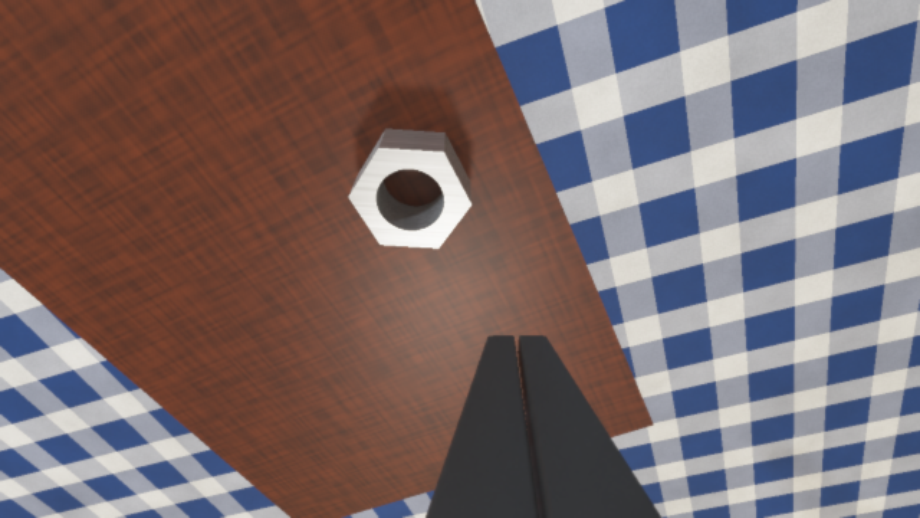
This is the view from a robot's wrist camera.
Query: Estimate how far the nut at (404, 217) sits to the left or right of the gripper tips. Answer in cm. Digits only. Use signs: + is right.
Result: -3.3
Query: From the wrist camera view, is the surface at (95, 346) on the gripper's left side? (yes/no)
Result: Yes.
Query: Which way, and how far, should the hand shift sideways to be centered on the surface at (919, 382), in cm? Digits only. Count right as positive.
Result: +22.4
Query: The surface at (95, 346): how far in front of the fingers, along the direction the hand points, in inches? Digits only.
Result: 4.3
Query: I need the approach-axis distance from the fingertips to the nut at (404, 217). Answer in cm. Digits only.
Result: 9.9
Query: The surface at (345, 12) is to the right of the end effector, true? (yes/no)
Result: No.
